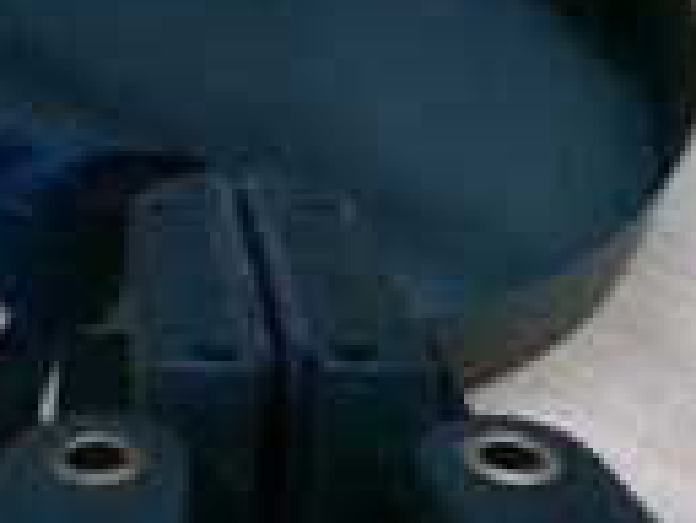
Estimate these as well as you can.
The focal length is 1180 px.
Is the spot at [353, 293] less than 0.2 m out from the lens? -> yes
Please report the distance between the lens and the spot at [585, 67]. Round it. Answer in a sentence. -> The spot at [585, 67] sits about 0.26 m away.
Between the spot at [596, 504] and the spot at [499, 35], what's the distance? Round it. Tell me briefly. -> Straight line: 0.21 m.
Which is at a greater distance from the camera, the spot at [596, 504] or the spot at [364, 148]? Answer in a sentence. -> It's the spot at [364, 148].
As seen in the photo, which lies farther from the camera: the spot at [331, 444] or the spot at [574, 293]? Tell me briefly. -> the spot at [574, 293]
